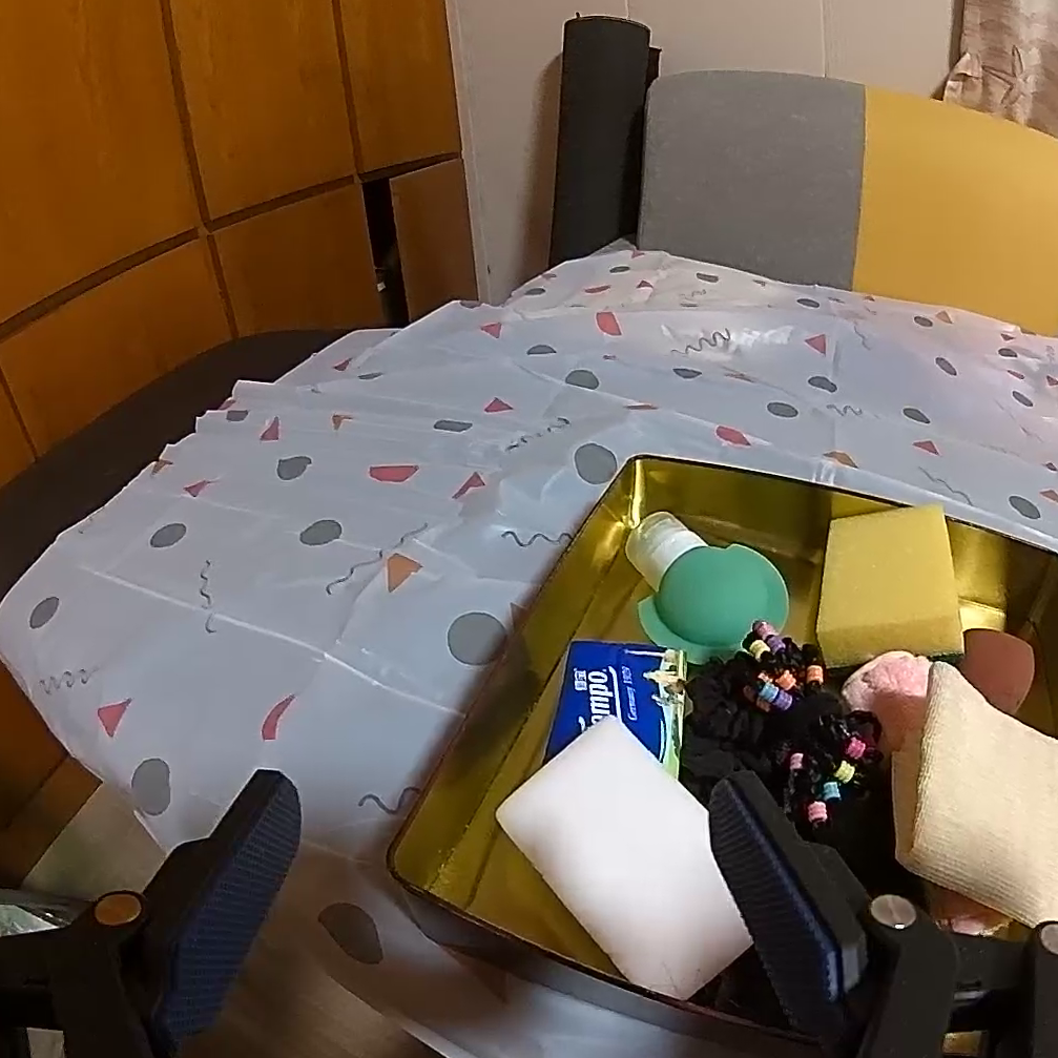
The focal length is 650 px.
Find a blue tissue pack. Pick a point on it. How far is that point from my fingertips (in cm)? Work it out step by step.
Where the fingertips would meet: pixel (501, 767), depth ≈ 13.1 cm
Blue tissue pack: pixel (607, 697), depth ≈ 26.2 cm
Ahead = object depth - fingertip depth = 26.2 - 13.1 = 13.1 cm
Right of the fingertips ≈ 4.4 cm
Down from the fingertips ≈ 0.6 cm
Distance = sqrt(ahead^2 + right^2 + down^2) = sqrt(13.1^2 + 4.4^2 + 0.6^2) = 13.8 cm
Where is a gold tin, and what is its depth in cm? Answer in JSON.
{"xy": [628, 497], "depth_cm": 36.9}
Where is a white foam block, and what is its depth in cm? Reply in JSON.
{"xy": [623, 875], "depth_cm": 19.7}
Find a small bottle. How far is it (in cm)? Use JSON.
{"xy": [663, 545], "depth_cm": 31.6}
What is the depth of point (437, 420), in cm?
51.3
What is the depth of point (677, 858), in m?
0.196
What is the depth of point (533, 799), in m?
0.220
